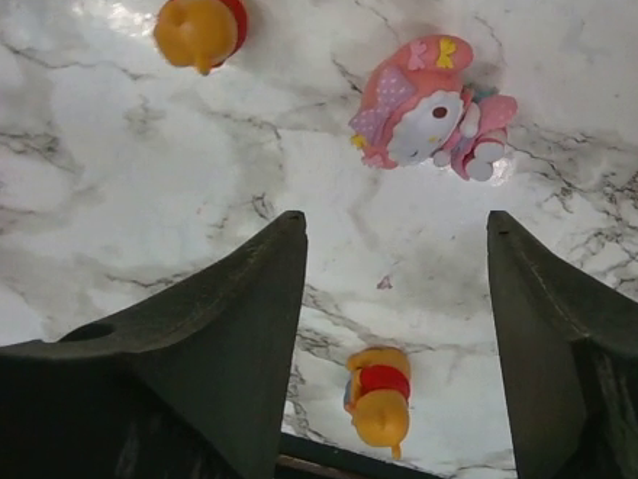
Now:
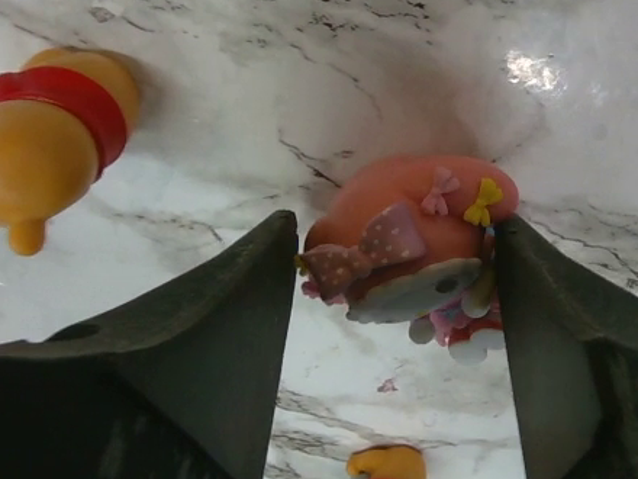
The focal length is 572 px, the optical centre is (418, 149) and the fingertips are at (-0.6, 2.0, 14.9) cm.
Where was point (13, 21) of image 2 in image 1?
out of view
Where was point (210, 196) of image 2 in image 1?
[279, 101]
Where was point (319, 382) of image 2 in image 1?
[333, 276]
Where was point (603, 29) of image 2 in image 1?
out of view
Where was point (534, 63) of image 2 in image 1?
[496, 15]
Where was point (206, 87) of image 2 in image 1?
[291, 20]
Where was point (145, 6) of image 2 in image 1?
out of view
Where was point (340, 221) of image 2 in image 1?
[367, 95]
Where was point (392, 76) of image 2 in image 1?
[409, 18]
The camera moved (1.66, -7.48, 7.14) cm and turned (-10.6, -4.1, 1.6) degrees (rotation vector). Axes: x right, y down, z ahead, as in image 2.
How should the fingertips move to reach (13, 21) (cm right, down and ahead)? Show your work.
Same point in image 1: out of view, so can't triangulate
Depth ~ 13.0 cm
Right of the camera ~ -9.4 cm
Down from the camera ~ -3.0 cm
Offset = (right, down, depth) - fingertips = (-9.4, -3.0, 13.0) - (-0.6, 2.0, 14.9) = (-8.8, -5.0, -1.9) cm
Is that point where the fingertips would close? no
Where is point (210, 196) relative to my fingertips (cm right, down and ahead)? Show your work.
Same point in image 1: (279, 101)
Lens distortion: small
Without the rotation = (279, 101) rotated by (10.6, 4.1, -1.6) degrees = (315, -4)
Shift in y = -4 - 196 = -200 px
Pixels from centre = -4 - 149 = -153 px
Depth = (focal length * move down - pixels from centre * move ahead) / shift = (572 * (-7.48) - (-153) * 7.14) / (-200) = (-4278.56 - (-1092.42)) / (-200) = -3186.14 / (-200) = 15.9 cm
Right of the camera = (x - centre x) * depth / focal length = (210 - 418) * 15.9 / 572 = -5.8 cm
Down from the camera = (y - centre y) * depth / focal length = (196 - 149) * 15.9 / 572 = 1.3 cm
Offset = (right, down, depth) - fingertips = (-5.8, 1.3, 15.9) - (-0.6, 2.0, 14.9) = (-5.2, -0.7, 1.0) cm
Is that point where the fingertips would close? no
